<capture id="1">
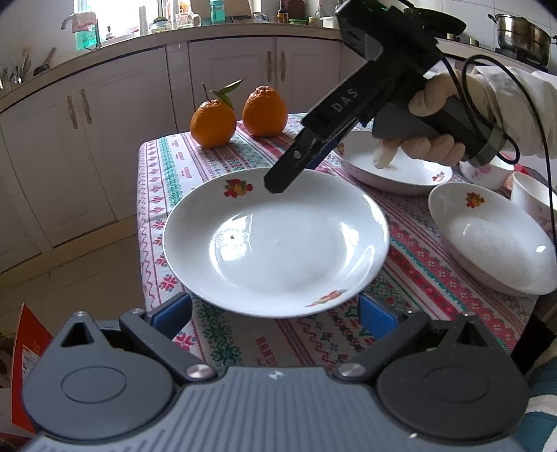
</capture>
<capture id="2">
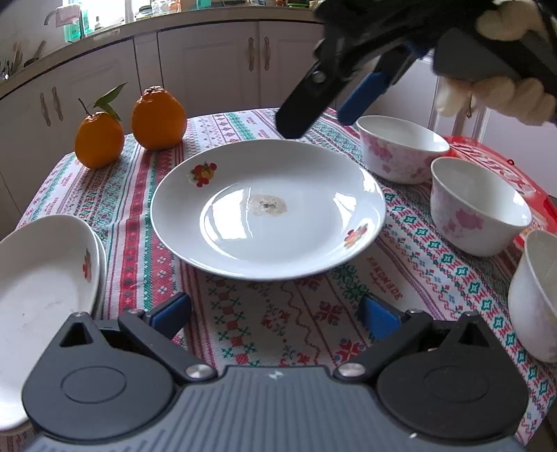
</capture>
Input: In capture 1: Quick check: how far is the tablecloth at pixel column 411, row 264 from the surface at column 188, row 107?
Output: approximately 39.0 inches
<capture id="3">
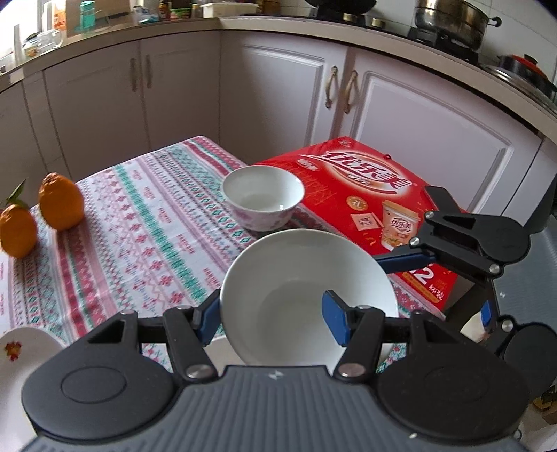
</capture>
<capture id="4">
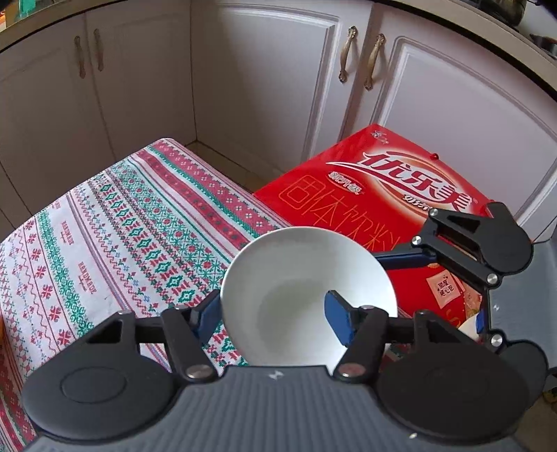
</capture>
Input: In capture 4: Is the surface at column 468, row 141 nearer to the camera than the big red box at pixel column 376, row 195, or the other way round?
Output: the big red box at pixel column 376, row 195
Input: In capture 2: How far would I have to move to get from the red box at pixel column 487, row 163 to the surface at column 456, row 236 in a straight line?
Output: approximately 13.7 inches
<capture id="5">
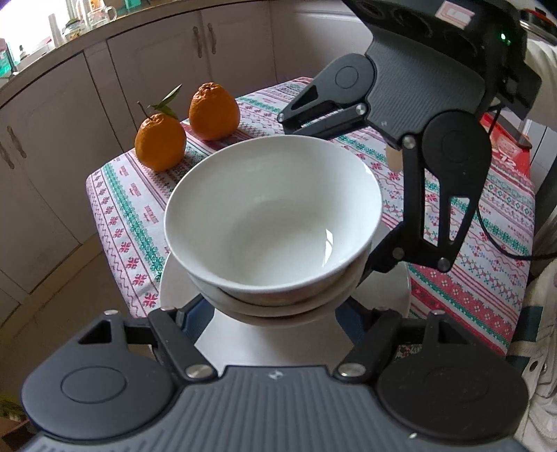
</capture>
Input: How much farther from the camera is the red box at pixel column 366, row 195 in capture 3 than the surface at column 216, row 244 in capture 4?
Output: 9.3 inches
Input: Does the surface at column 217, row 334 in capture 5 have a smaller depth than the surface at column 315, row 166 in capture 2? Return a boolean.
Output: true
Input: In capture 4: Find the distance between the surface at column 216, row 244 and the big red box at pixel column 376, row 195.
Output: approximately 8.0 inches
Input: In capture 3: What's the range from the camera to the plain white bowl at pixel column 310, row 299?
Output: approximately 6.7 inches
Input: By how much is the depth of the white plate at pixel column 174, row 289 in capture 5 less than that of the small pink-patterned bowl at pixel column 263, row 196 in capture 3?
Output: 8.0 inches
